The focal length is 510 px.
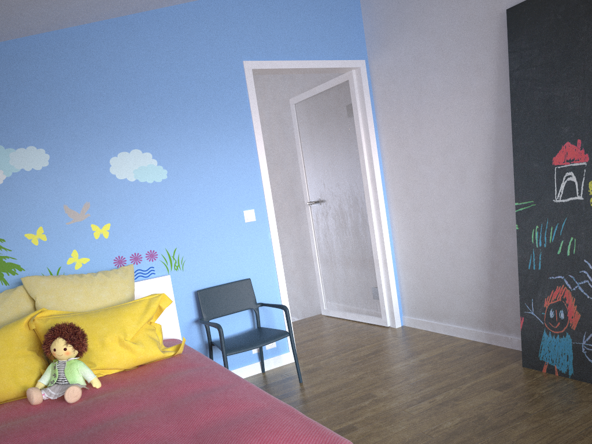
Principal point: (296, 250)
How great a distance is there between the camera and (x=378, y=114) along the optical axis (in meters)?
3.99

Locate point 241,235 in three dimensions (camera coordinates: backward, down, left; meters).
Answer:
(-3.49, -0.10, 0.37)

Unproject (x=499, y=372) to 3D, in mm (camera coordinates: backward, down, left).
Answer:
(-2926, 700, -1162)

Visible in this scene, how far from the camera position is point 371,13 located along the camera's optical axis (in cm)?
385

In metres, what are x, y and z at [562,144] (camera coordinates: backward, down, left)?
(-2.63, -0.54, -1.37)

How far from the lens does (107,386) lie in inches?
88.6

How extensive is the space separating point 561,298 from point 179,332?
86.9 inches

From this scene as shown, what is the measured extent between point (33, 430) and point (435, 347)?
2.54m

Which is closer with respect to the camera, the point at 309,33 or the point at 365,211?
the point at 309,33

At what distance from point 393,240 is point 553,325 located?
5.12 ft

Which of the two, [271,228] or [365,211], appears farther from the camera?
[365,211]

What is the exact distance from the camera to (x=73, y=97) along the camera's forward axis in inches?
117

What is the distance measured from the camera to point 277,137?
5.48m

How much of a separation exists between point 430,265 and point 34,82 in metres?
2.84

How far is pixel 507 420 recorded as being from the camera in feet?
7.74

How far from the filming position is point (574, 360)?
8.76ft

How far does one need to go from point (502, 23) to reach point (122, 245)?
8.46ft

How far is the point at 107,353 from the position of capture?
93.5 inches

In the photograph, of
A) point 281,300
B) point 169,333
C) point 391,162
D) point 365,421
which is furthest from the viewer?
point 391,162

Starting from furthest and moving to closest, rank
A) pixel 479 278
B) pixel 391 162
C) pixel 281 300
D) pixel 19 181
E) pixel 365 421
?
pixel 391 162
pixel 281 300
pixel 479 278
pixel 19 181
pixel 365 421

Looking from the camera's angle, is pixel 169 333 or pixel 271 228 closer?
pixel 169 333

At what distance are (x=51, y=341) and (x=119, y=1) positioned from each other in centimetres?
190

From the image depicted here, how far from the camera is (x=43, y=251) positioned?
9.54 ft
